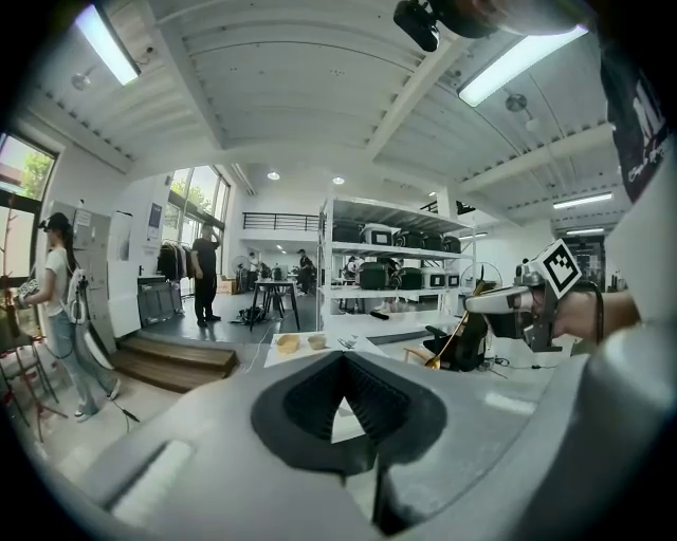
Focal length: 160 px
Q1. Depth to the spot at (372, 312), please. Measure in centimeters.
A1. 193.9 centimeters

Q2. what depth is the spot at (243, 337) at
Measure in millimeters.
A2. 1844 millimeters

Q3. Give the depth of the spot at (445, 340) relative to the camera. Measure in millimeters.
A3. 1313 millimeters

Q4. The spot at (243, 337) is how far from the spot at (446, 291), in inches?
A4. 101.9 inches

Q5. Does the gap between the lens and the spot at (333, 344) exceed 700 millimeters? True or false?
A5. true

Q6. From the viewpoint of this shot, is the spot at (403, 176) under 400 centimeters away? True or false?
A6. true

